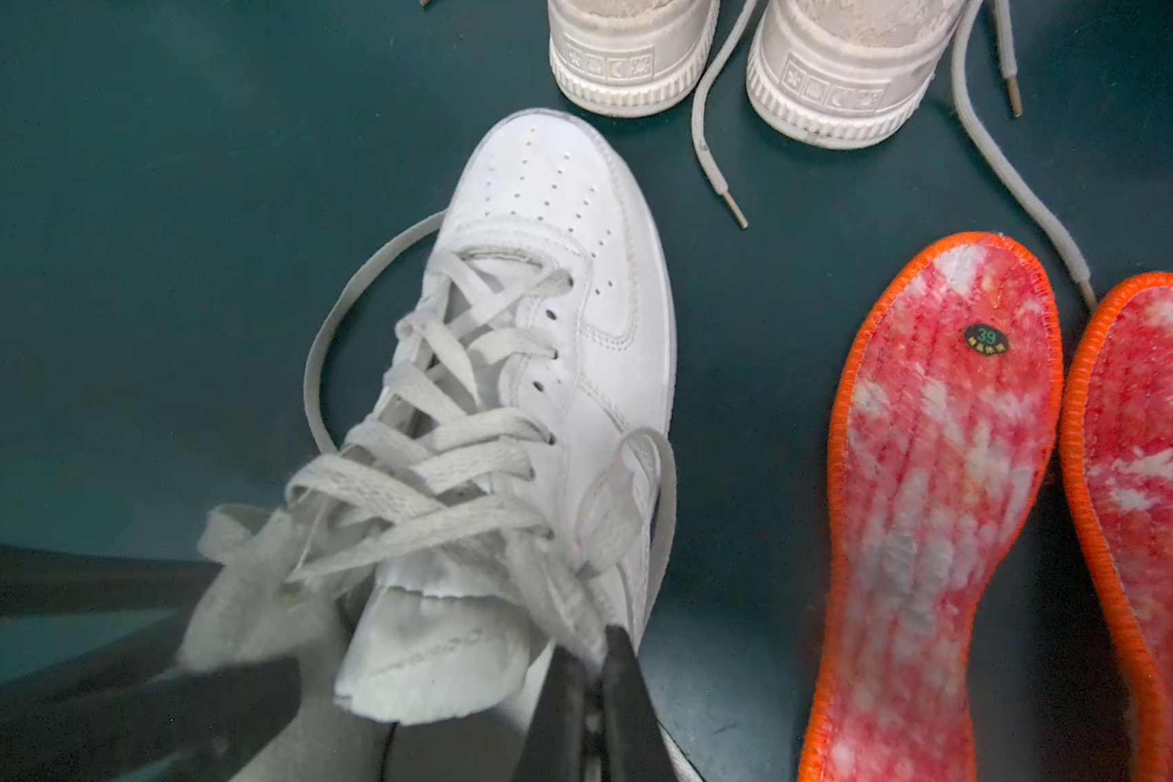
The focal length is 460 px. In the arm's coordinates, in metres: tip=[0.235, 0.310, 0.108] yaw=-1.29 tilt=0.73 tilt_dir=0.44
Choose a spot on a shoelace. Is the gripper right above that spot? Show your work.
Shoelace: at (989, 149)
Where the gripper would land: (625, 597)
Offset right in the image ≈ 0.167 m
Offset up in the image ≈ 0.181 m
Image right, in the arm's axes = (cos(yaw), sin(yaw)) = (cos(-1.29), sin(-1.29)) = (0.277, -0.961)
Image up, in the arm's axes = (-sin(yaw), cos(yaw)) = (0.961, 0.277)
Move = offset right × image right + offset up × image up = 0.167 × (0.277, -0.961) + 0.181 × (0.961, 0.277) = (0.220, -0.110) m
Target = tip + move = (0.235, 0.310) + (0.220, -0.110) = (0.455, 0.200) m
Length of the move = √(0.220² + (-0.110)²) = 0.246 m
Lined up (within 0.02 m)? 0.246 ≥ 0.02, so no
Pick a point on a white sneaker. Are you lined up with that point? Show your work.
White sneaker: at (628, 43)
Where the gripper would land: (625, 597)
Offset right in the image ≈ 0.007 m
Offset up in the image ≈ 0.218 m
Image right, in the arm's axes = (cos(yaw), sin(yaw)) = (cos(-1.29), sin(-1.29)) = (0.277, -0.961)
Image up, in the arm's axes = (-sin(yaw), cos(yaw)) = (0.961, 0.277)
Move = offset right × image right + offset up × image up = 0.007 × (0.277, -0.961) + 0.218 × (0.961, 0.277) = (0.211, 0.054) m
Target = tip + move = (0.235, 0.310) + (0.211, 0.054) = (0.446, 0.364) m
Length of the move = √(0.211² + 0.054²) = 0.218 m
Lined up (within 0.02 m)? 0.218 ≥ 0.02, so no
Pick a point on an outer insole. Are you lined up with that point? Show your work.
Outer insole: at (948, 399)
Where the gripper would land: (625, 597)
Offset right in the image ≈ 0.127 m
Offset up in the image ≈ 0.072 m
Image right, in the arm's axes = (cos(yaw), sin(yaw)) = (cos(-1.29), sin(-1.29)) = (0.277, -0.961)
Image up, in the arm's axes = (-sin(yaw), cos(yaw)) = (0.961, 0.277)
Move = offset right × image right + offset up × image up = 0.127 × (0.277, -0.961) + 0.072 × (0.961, 0.277) = (0.104, -0.102) m
Target = tip + move = (0.235, 0.310) + (0.104, -0.102) = (0.339, 0.208) m
Length of the move = √(0.104² + (-0.102)²) = 0.146 m
Lined up (within 0.02 m)? 0.146 ≥ 0.02, so no
